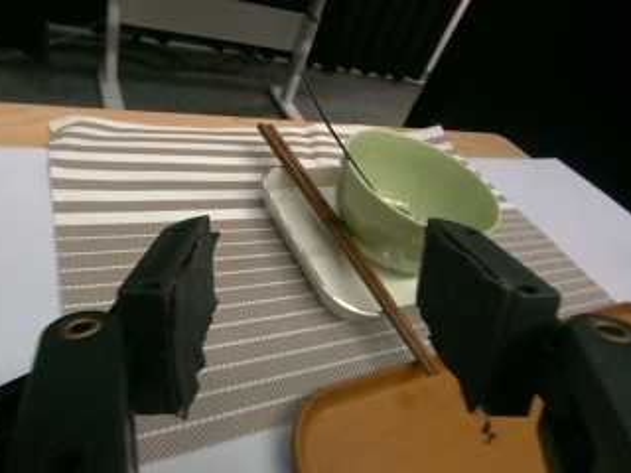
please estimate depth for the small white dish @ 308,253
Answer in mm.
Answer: 313 millimetres
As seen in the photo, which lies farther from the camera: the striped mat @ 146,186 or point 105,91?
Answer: point 105,91
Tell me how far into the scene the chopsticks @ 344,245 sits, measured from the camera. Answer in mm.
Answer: 298 millimetres
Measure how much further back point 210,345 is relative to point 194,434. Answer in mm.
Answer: 37 millimetres
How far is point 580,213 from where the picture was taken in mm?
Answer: 545 millimetres
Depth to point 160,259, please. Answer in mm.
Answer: 83 millimetres
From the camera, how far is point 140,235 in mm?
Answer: 269 millimetres
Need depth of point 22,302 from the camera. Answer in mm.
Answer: 207 millimetres
